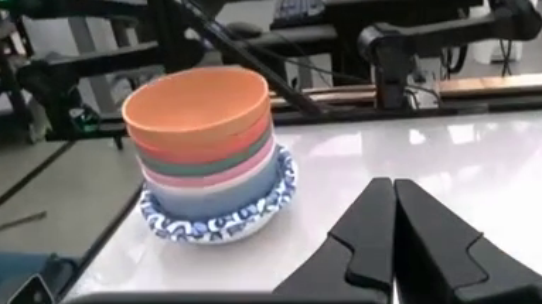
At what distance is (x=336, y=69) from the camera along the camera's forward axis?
121.5 cm

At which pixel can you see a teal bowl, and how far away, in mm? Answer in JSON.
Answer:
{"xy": [204, 167], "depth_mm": 486}

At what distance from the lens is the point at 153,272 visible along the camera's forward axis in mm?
558

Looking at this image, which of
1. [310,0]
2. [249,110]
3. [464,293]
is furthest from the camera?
[310,0]

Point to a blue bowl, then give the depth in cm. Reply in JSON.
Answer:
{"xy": [224, 193], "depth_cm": 50.8}

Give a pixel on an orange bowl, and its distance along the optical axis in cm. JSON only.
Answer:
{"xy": [198, 108], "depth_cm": 57.2}

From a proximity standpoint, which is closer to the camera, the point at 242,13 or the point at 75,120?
the point at 75,120

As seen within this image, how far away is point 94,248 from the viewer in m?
0.630

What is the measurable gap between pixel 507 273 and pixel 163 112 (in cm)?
52.2

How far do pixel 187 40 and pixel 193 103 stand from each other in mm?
302

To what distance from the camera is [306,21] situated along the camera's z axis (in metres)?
1.261

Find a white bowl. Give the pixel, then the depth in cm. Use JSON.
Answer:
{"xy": [215, 221], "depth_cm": 52.1}

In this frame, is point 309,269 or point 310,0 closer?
point 309,269

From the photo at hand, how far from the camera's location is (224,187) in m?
0.504

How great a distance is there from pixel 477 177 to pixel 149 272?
0.435 m

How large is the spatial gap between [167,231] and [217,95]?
167 millimetres

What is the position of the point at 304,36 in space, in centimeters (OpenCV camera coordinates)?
(9.4, -31.1, 121.0)

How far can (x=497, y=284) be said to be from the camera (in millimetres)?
56

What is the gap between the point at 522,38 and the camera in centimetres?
73.3

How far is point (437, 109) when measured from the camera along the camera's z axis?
792 millimetres

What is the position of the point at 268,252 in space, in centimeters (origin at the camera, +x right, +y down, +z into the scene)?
(0.0, 11.7, 55.0)
